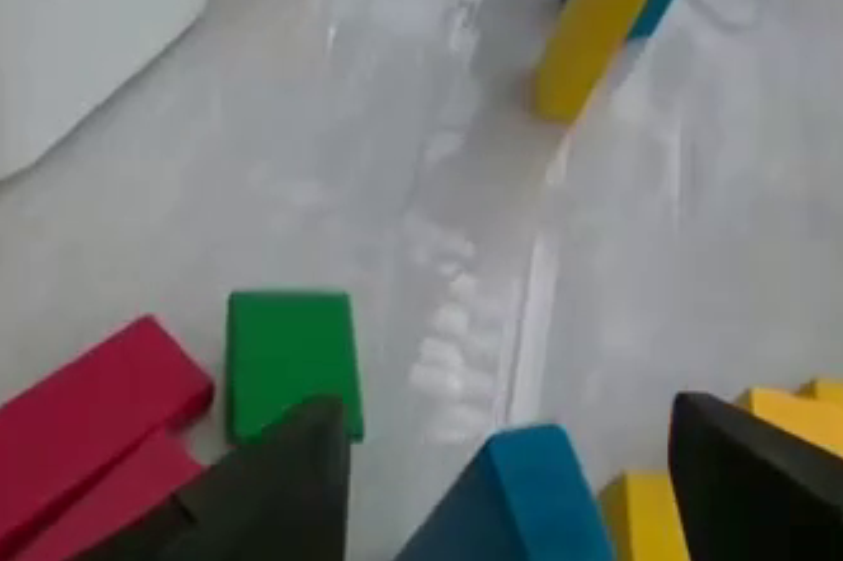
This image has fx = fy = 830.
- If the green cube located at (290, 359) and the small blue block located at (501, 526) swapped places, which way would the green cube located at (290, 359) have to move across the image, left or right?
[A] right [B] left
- A
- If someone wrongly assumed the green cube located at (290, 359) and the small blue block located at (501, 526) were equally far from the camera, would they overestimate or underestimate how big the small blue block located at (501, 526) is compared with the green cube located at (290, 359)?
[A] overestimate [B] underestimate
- A
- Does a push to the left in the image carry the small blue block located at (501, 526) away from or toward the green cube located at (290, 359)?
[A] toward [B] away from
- A
